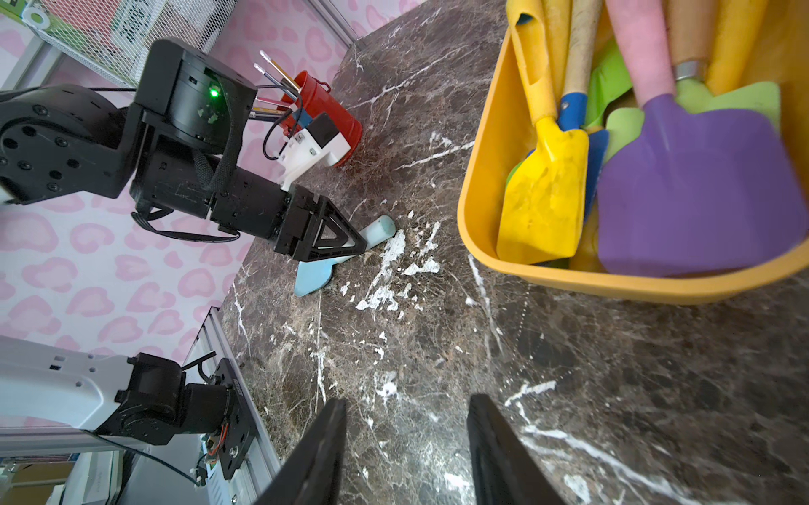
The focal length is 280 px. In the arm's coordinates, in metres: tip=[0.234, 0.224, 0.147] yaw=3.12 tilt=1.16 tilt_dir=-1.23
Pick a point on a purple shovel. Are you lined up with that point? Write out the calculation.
Purple shovel: pixel (703, 205)
Spot straight below the gripper: (535, 430)
Gap right in the picture ~ 0.115 m
Gap up in the picture ~ 0.086 m
Picture right, in the arm's axes = (cos(yaw), sin(yaw)) = (cos(3.12), sin(3.12)) = (-1.000, 0.022)
Picture up, in the arm's axes = (-sin(yaw), cos(yaw)) = (-0.022, -1.000)
Move = gap right * picture right + gap up * picture up = 0.115 * (-1.000, 0.022) + 0.086 * (-0.022, -1.000) = (-0.117, -0.083) m
Target = tip + move = (0.234, 0.224) + (-0.117, -0.083) = (0.117, 0.141) m
Length of the move = sqrt((-0.117)**2 + (-0.083)**2) = 0.143 m
Lined up (within 0.02 m)? 0.143 >= 0.02, so no
